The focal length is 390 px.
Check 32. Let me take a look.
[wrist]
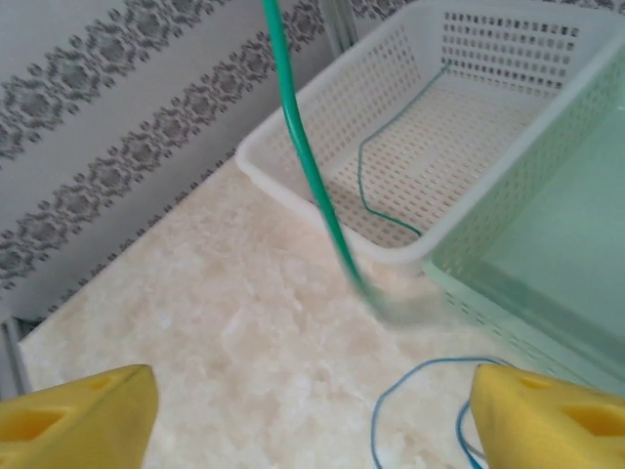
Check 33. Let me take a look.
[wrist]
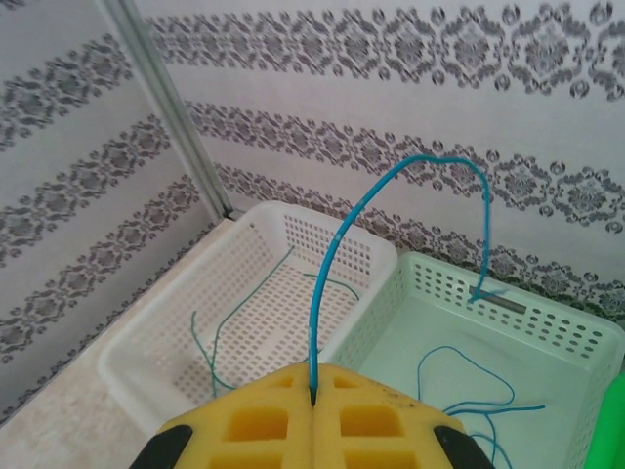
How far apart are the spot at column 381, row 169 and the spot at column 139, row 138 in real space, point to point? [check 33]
Approximately 435 mm.

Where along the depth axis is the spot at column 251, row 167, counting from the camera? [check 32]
Approximately 408 mm.

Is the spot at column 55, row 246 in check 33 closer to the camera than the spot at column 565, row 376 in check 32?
No.

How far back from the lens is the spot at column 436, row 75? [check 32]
Approximately 540 mm.

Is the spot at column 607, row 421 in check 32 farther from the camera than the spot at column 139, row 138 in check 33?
No.

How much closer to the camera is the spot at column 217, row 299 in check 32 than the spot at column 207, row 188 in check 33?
338 mm.

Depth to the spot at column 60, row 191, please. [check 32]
Approximately 536 mm.

